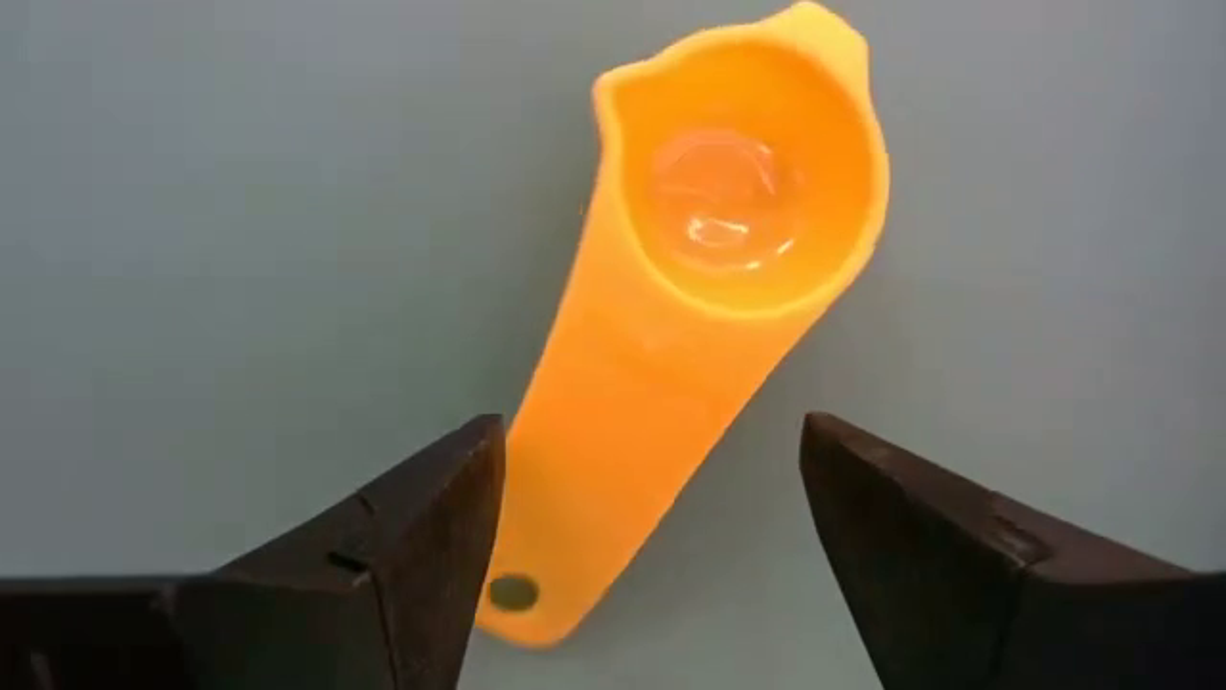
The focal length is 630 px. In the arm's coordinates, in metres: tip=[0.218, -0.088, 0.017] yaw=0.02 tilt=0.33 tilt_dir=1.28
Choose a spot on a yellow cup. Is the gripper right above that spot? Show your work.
Yellow cup: pixel (700, 288)
Where the gripper would land: (665, 449)
Error right in the image ≈ 0.004 m
Error up in the image ≈ 0.028 m
Image right, in the arm's axes = (cos(yaw), sin(yaw)) = (cos(0.02), sin(0.02)) = (1.000, 0.020)
Image up, in the arm's axes = (-sin(yaw), cos(yaw)) = (-0.020, 1.000)
Move = error right · image right + error up · image up = 0.004 · (1.000, 0.020) + 0.028 · (-0.020, 1.000) = (0.003, 0.028) m
New position = tip + move = (0.218, -0.088) + (0.003, 0.028) = (0.221, -0.060) m
Distance to move = √(0.003² + 0.028²) = 0.028 m
Lined up (within 0.02 m)? 0.028 ≥ 0.02, so no
